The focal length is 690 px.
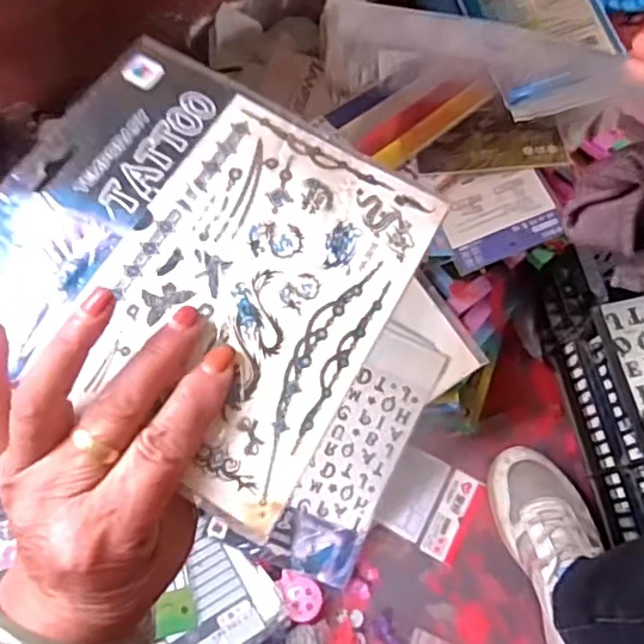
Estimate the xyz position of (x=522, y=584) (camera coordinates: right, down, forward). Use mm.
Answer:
(212, 276, 760)

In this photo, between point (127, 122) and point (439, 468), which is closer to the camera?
point (127, 122)

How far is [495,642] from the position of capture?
0.744 metres

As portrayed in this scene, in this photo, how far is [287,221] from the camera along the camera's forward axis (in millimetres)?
296

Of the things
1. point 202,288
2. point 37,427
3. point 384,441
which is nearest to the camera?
point 37,427

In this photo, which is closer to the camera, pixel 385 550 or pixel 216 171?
pixel 216 171

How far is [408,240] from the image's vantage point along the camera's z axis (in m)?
0.297

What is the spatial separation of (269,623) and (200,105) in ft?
1.839

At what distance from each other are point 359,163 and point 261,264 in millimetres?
69

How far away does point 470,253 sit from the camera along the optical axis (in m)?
0.721

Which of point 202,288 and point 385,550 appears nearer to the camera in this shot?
point 202,288

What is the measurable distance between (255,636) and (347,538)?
0.131 meters

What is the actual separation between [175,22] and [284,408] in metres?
0.700

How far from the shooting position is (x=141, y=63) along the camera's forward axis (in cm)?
32.1

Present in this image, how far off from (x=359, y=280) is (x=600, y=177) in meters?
0.113

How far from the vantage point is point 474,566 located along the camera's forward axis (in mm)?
770

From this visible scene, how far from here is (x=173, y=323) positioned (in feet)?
0.865

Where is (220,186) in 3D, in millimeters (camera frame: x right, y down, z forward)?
(-45, -60, 299)

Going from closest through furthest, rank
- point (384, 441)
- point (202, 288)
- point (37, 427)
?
point (37, 427) → point (202, 288) → point (384, 441)

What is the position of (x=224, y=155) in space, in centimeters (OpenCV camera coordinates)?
(-4.4, -7.5, 30.5)

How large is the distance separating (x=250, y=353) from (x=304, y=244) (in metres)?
0.054

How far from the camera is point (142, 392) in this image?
0.250m

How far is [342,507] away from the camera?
748 millimetres
